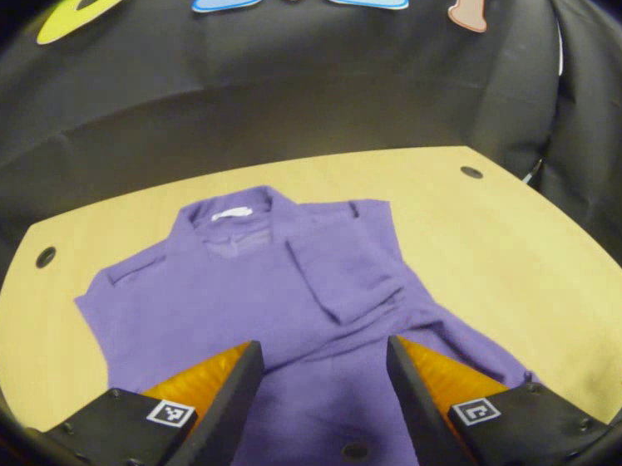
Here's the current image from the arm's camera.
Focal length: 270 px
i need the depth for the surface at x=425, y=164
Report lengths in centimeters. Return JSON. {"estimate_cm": 50.0}
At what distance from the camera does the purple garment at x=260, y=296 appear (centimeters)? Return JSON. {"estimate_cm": 23.4}
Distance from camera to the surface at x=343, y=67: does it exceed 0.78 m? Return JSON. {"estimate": false}
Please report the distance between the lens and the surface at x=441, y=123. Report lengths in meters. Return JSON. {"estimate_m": 0.544}
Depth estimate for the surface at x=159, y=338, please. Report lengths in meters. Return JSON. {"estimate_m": 0.195}
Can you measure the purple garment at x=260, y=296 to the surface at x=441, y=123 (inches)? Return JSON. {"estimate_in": 23.8}
